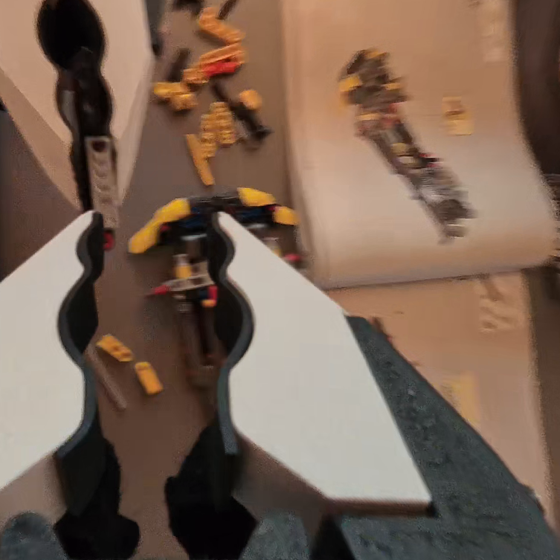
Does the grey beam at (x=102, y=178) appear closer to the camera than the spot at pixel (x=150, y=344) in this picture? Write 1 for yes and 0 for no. 1
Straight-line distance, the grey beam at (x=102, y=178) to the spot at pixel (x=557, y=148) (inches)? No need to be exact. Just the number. 15
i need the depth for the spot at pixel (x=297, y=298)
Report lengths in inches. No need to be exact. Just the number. 4
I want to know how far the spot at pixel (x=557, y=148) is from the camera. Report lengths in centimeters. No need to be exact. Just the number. 44
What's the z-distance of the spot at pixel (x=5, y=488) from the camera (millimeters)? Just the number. 58
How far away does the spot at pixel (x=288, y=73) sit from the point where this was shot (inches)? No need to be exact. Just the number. 15
